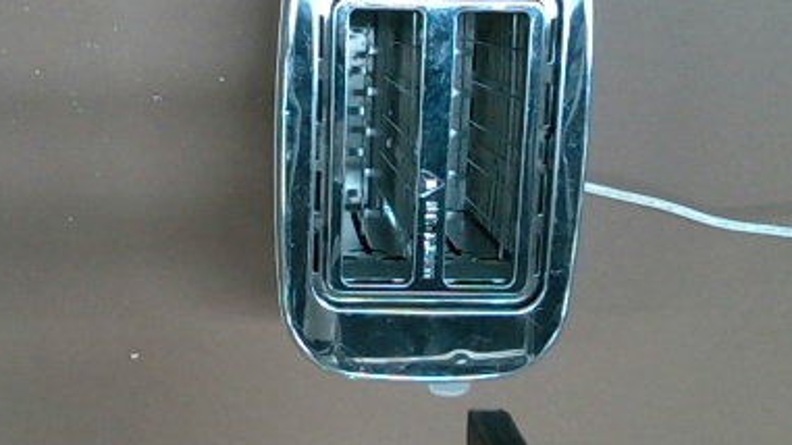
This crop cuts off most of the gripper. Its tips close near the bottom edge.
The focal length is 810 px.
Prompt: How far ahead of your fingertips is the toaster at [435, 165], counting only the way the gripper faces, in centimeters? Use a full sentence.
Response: Along where the gripper points, the separation between its tips and the toaster at [435, 165] is 23.9 centimeters.

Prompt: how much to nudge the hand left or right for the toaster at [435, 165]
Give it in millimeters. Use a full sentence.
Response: To line the gripper up with the toaster at [435, 165], it needs to move 89 millimeters to the right.

